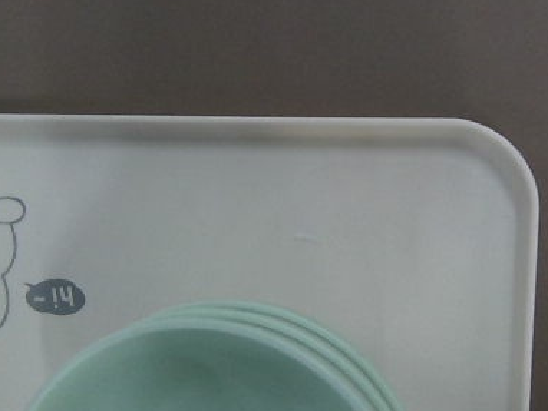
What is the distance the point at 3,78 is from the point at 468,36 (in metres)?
0.183

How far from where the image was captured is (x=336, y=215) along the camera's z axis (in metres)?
0.247

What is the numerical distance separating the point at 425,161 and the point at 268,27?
77 mm

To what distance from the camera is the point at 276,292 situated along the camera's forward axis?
0.254m

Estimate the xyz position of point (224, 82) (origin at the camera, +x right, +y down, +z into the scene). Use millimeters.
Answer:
(-19, -47, 256)

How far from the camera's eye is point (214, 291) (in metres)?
0.260

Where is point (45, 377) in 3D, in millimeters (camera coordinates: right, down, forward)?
(-93, 70, 278)

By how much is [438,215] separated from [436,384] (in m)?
0.063

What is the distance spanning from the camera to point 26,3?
0.273m

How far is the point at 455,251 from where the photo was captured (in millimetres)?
238

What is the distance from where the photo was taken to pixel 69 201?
27.1 centimetres

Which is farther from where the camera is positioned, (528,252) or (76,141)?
(76,141)

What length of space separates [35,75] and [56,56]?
0.038 feet

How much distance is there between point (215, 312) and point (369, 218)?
70 millimetres

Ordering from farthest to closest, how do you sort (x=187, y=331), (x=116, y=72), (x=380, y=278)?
1. (x=116, y=72)
2. (x=380, y=278)
3. (x=187, y=331)

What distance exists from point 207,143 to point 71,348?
10.1 cm

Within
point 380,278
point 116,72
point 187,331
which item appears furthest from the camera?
point 116,72

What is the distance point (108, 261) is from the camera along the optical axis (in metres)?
0.269

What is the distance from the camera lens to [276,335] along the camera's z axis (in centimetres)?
23.3

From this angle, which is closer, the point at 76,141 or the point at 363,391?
the point at 363,391

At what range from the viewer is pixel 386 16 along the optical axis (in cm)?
24.1

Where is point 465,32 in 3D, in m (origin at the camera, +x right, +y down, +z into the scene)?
(0.069, -0.063, 0.235)

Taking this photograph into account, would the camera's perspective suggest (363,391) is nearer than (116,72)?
Yes
